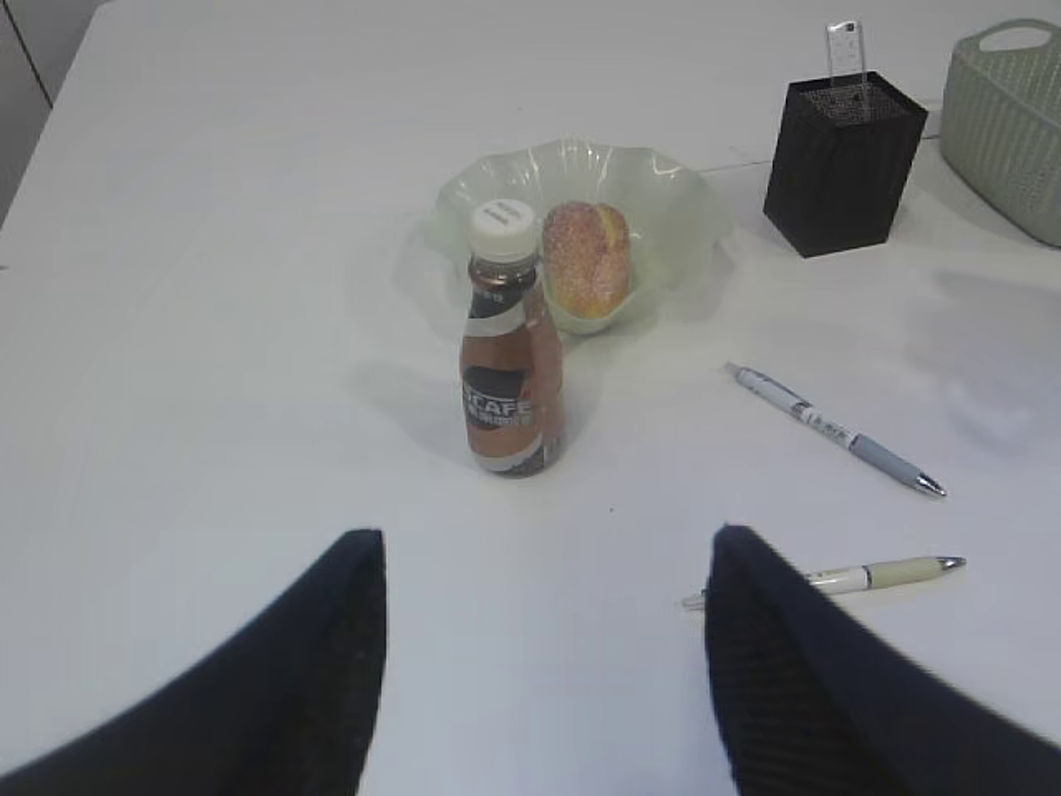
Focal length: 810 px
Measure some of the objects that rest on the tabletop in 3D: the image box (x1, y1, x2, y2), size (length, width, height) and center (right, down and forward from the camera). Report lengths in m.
brown coffee bottle: [461, 199, 564, 476]; [0.045, 0.042, 0.166]; [-0.010, -0.017, 0.432] m

